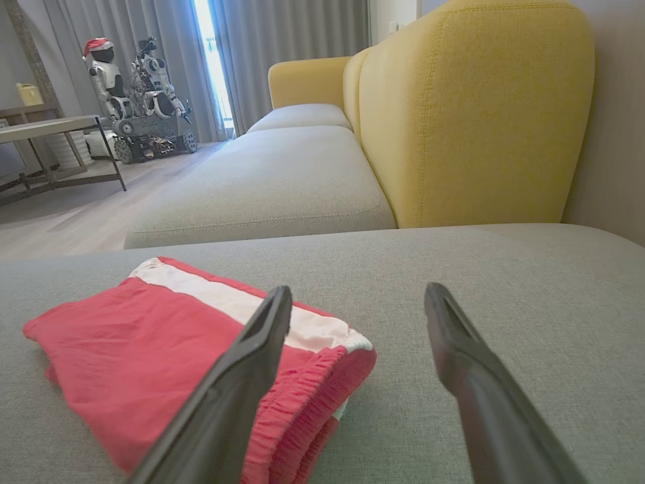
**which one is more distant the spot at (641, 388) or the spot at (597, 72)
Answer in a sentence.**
That's the spot at (597, 72).

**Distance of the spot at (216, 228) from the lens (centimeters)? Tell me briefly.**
Around 67.2 cm.

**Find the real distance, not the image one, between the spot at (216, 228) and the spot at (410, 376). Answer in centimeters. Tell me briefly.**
Roughly 53.4 cm in a straight line.

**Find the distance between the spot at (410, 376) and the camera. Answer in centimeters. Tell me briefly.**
22.9 cm, roughly.

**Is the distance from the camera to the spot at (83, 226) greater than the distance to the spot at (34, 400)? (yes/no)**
Yes

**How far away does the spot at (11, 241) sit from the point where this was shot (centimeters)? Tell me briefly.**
Roughly 168.3 cm from the viewpoint.

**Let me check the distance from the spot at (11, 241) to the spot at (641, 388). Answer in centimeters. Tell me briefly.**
Roughly 227.8 cm in a straight line.

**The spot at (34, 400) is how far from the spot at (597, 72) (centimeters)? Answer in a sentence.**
It's about 81.2 cm.

